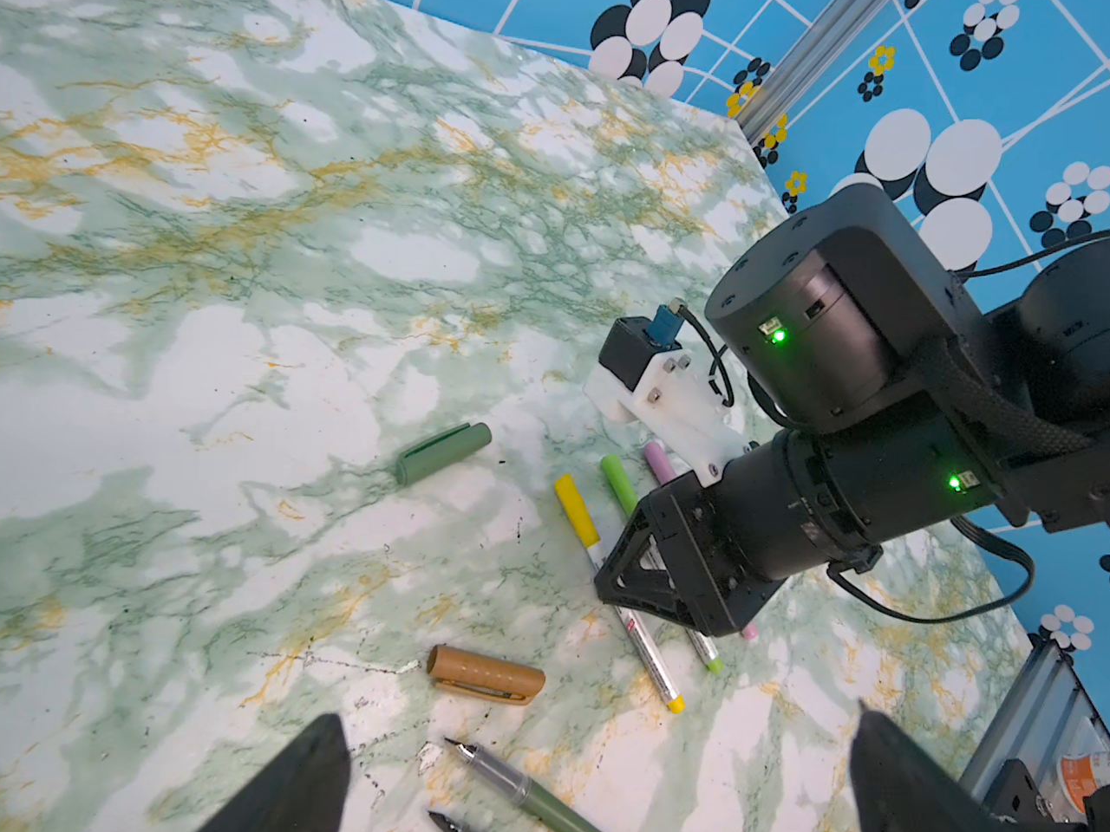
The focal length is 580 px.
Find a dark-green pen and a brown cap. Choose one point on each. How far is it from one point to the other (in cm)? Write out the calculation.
Dark-green pen: pixel (506, 779), depth ≈ 25.9 cm
Brown cap: pixel (471, 674), depth ≈ 26.9 cm
Difference across the image ≈ 4.3 cm
Depth difference = 26.9 − 25.9 = 1.0 cm
Distance = √(difference across the image² + depth difference²) = √(4.3² + 1.0²) = 4.4 cm
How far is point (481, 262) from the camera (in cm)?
40.6
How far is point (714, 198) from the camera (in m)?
0.659
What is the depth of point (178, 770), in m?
0.207
